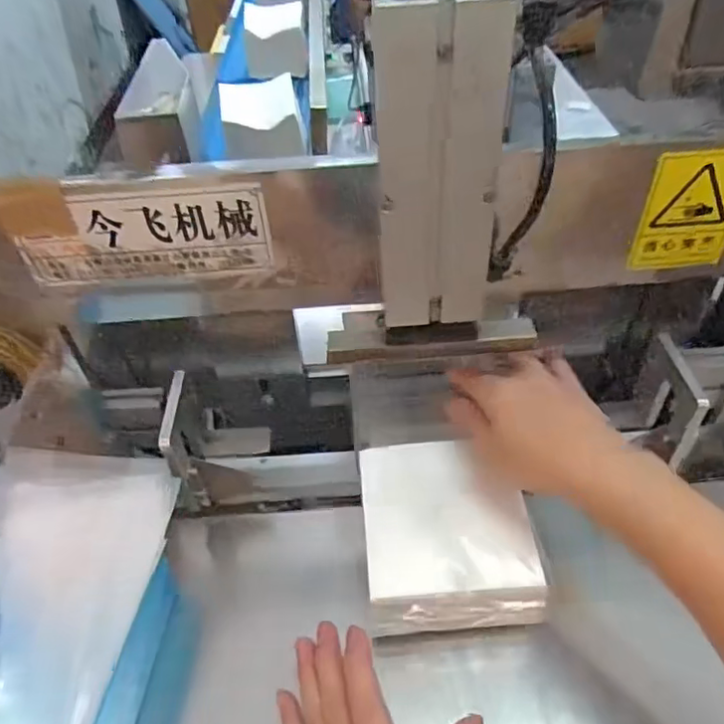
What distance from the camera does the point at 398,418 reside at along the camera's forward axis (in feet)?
1.72

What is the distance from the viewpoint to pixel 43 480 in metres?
0.41

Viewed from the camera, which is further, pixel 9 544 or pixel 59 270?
pixel 9 544

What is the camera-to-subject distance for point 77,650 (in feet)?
1.28

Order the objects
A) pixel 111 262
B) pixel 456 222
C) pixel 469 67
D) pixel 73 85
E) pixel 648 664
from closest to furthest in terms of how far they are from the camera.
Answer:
pixel 469 67 → pixel 456 222 → pixel 111 262 → pixel 648 664 → pixel 73 85

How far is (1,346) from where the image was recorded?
39.0 centimetres

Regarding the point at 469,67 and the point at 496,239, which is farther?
the point at 496,239

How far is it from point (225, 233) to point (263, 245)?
2.3 centimetres

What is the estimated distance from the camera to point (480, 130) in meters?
0.29

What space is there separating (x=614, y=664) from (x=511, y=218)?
412mm

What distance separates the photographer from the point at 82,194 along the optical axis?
1.085ft

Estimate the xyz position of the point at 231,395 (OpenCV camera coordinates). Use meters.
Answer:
(-0.134, 0.034, 0.612)

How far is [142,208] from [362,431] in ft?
0.91

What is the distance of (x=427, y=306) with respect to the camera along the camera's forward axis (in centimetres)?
37.0

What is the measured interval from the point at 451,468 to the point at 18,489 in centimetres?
30.5

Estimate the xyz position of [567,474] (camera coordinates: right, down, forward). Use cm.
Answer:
(12.4, 6.8, 35.8)

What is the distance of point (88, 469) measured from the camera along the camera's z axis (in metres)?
0.42

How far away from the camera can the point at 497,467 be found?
0.39m

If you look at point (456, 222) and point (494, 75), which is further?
point (456, 222)

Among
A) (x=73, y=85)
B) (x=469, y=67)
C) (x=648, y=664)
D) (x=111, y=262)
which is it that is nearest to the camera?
(x=469, y=67)

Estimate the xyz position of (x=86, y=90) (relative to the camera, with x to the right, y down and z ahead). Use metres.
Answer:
(-1.159, -1.138, 2.500)

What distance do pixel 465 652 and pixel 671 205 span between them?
33.2 centimetres
